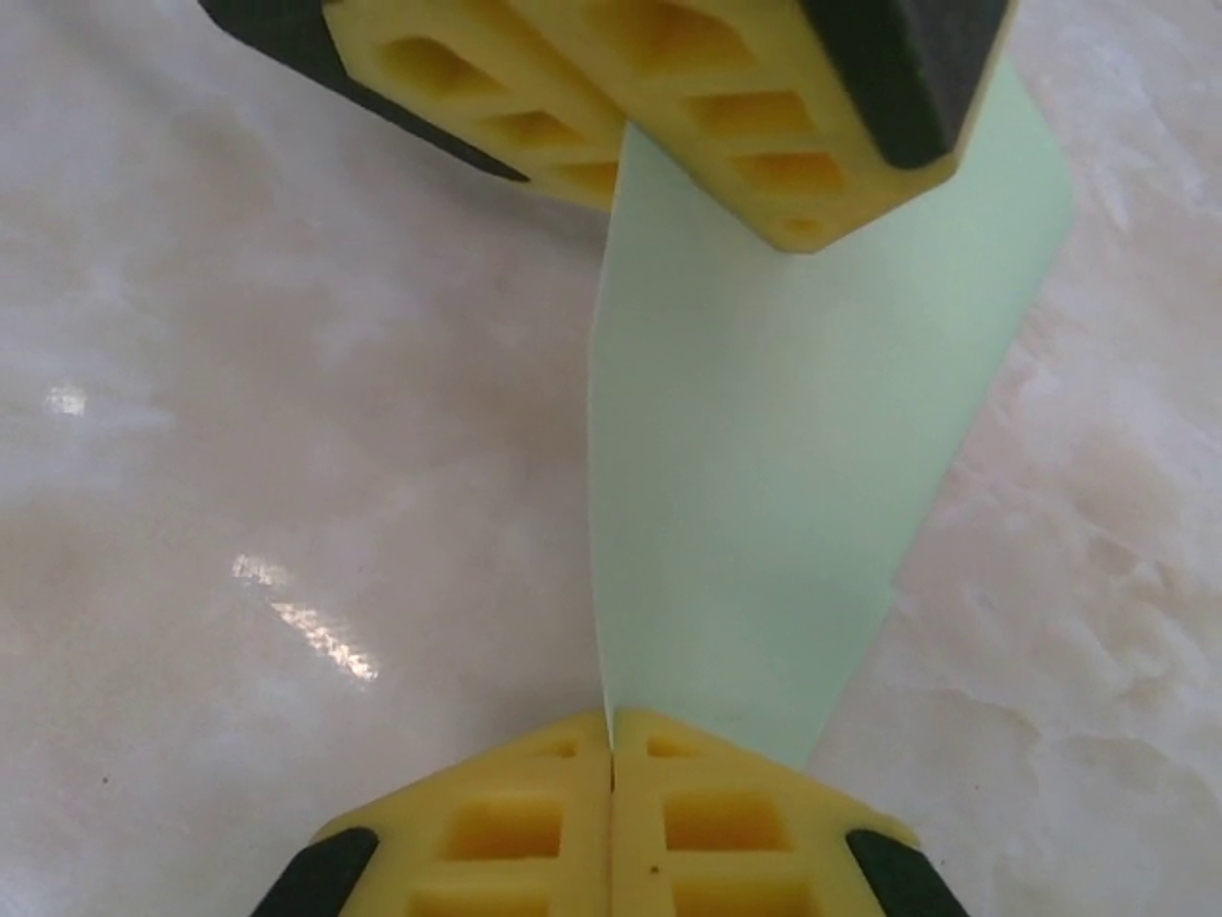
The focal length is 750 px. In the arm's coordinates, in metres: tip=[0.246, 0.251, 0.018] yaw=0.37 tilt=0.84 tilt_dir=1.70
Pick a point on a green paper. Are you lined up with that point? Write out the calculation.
Green paper: at (787, 400)
Where the gripper would land if lowered straight down: (595, 750)
Offset right in the picture ≈ 0.027 m
Offset up in the picture ≈ 0.051 m
Picture right, in the arm's axes = (cos(yaw), sin(yaw)) = (cos(0.37), sin(0.37)) = (0.932, 0.362)
Picture up, in the arm's axes = (-sin(yaw), cos(yaw)) = (-0.362, 0.932)
Move = offset right × picture right + offset up × picture up = 0.027 × (0.932, 0.362) + 0.051 × (-0.362, 0.932) = (0.007, 0.057) m
New position = tip + move = (0.246, 0.251) + (0.007, 0.057) = (0.253, 0.308) m
Length of the move = √(0.007² + 0.057²) = 0.057 m
Lined up (within 0.02 m)? 0.057 ≥ 0.02, so no
